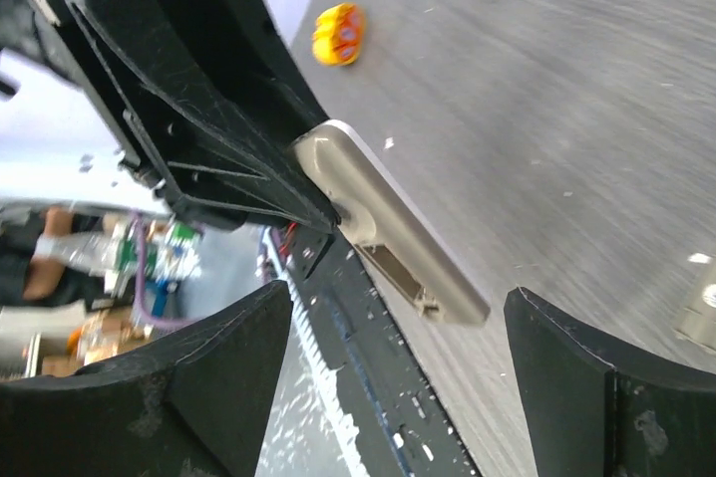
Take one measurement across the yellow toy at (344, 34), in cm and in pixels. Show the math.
True size ≈ 5.2 cm
Opposite edges: (314, 32), (362, 36)
Size in the image = √((362 − 314)² + (36 − 32)²) = 48 px
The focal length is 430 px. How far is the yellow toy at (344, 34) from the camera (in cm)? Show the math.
Distance from the camera = focal length × true size / size in the image = 430 × 5.2 / 48 = 46.6 cm
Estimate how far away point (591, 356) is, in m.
0.083
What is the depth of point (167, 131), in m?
0.182
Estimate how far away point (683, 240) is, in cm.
21.7
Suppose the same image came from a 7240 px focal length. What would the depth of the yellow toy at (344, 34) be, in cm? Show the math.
Distance from the camera = focal length × true size / size in the image = 7240 × 5.2 / 48 = 784.3 cm
